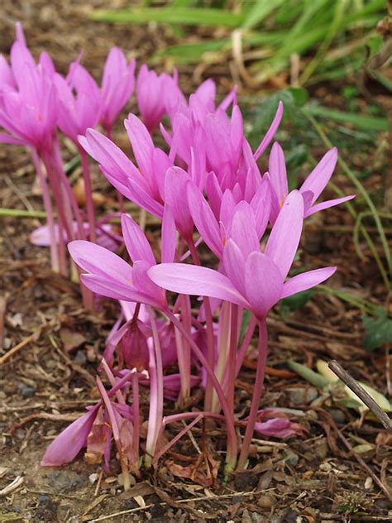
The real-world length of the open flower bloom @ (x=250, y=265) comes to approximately 0.07 m.
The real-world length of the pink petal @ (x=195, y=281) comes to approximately 0.04 m.
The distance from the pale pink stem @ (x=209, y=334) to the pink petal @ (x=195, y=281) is 0.08 m.
